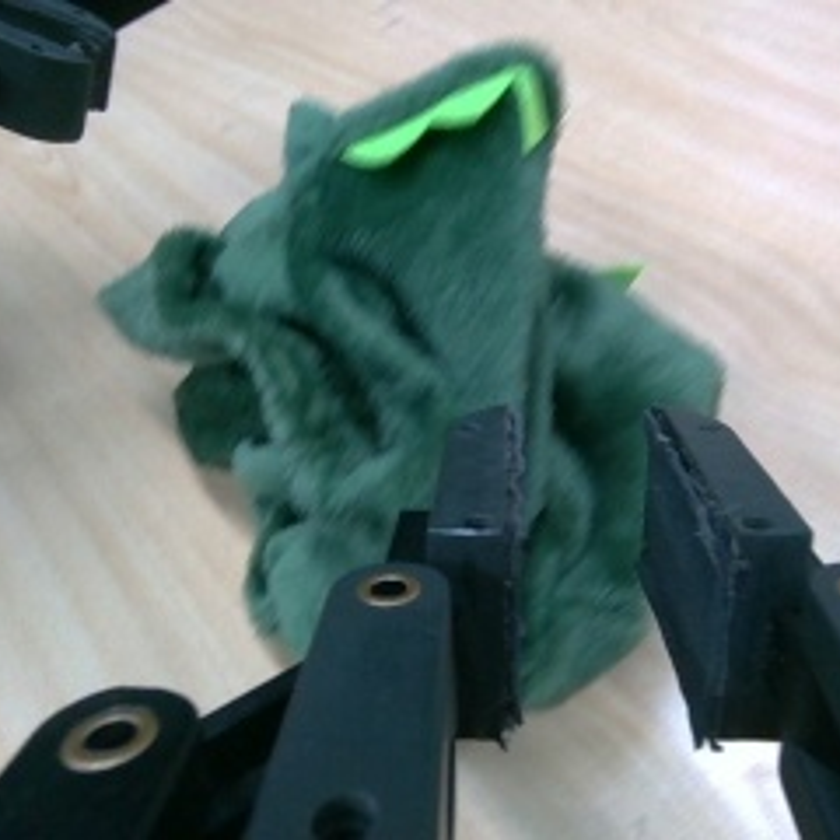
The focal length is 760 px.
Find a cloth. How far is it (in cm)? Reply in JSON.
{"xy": [386, 351], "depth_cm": 15.5}
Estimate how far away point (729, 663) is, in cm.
7.7
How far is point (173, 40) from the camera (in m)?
0.43
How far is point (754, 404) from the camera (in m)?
0.21
